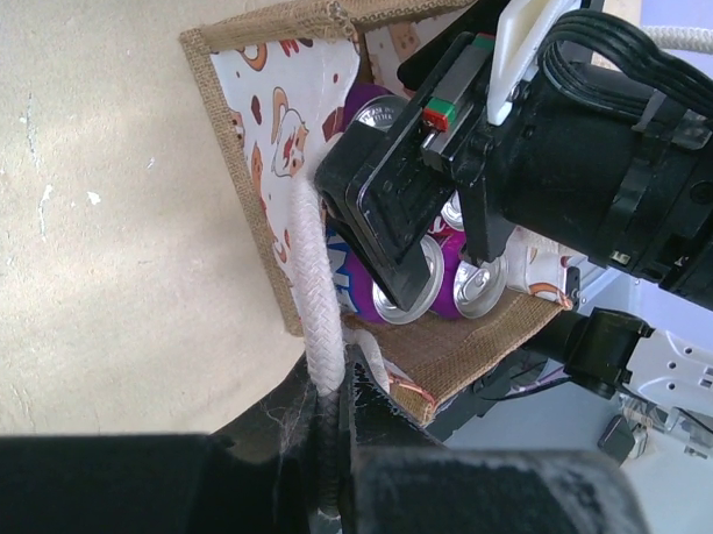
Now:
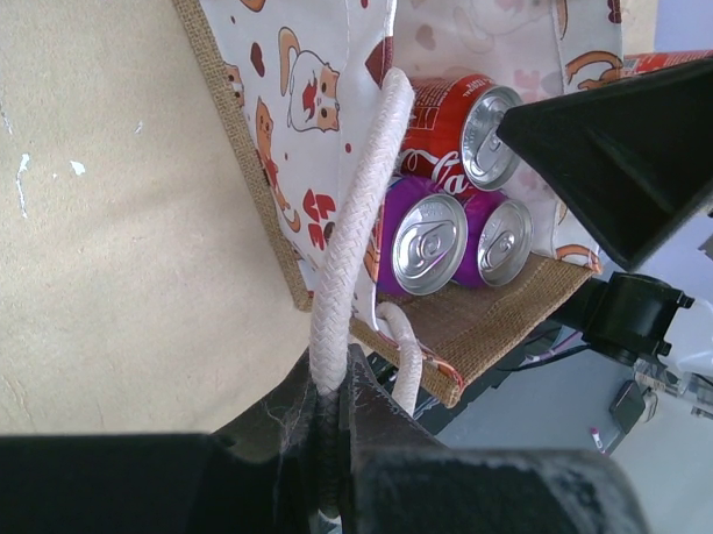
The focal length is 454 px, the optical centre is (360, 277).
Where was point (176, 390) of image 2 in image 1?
[170, 405]
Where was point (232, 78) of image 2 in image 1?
[235, 122]
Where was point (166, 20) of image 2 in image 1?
[180, 71]
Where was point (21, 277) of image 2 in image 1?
[36, 294]
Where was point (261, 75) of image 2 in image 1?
[258, 123]
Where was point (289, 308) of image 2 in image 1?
[280, 332]
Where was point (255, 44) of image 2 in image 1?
[255, 97]
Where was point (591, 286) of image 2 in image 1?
[572, 321]
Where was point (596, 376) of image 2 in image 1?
[583, 409]
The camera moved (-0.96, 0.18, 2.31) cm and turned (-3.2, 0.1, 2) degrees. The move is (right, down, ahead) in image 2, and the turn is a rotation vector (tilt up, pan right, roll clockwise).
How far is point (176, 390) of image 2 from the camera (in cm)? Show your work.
In image 1: (170, 405)
Lens distortion: small
Corrected for the turn = (170, 405) rotated by (3.2, -0.1, -2) degrees = (176, 385)
Disparity in y = 385 - 390 = -5 px, too small to triangulate
Depth by eye ~ 29.8 cm
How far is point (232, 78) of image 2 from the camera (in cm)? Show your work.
In image 1: (235, 122)
Lens distortion: small
Corrected for the turn = (235, 122) rotated by (3.2, -0.1, -2) degrees = (226, 98)
Disparity in y = 98 - 78 = 20 px
Pixels from centre = 98 - 277 = -179 px
Depth = (focal length * move down - pixels from centre * move ahead) / disparity = (454 * 0.18 - (-179) * 2.31) / 20 = (81.72 - (-413.49)) / 20 = 495.21 / 20 = 24.8 cm
